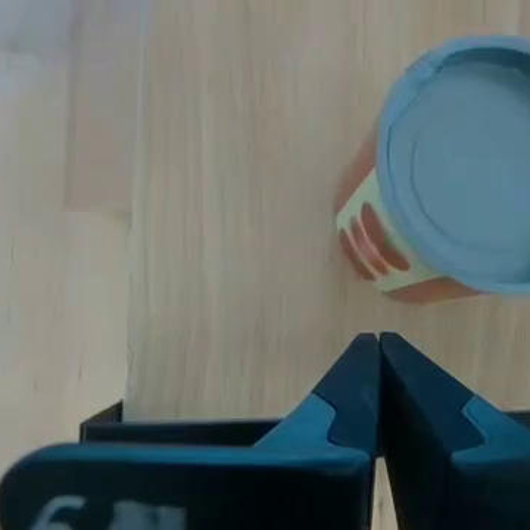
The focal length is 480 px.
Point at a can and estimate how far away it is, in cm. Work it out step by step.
Location: (480, 199)
Opposite edges: (468, 39), (488, 291)
Size in the image = √((488 − 468)² + (291 − 39)²) = 253 px
True size ≈ 6.2 cm
Distance from the camera = focal length × true size ÷ size in the image = 480 × 6.2 ÷ 253 = 11.8 cm
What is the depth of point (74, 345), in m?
0.28
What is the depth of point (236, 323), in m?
0.15
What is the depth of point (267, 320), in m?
0.15
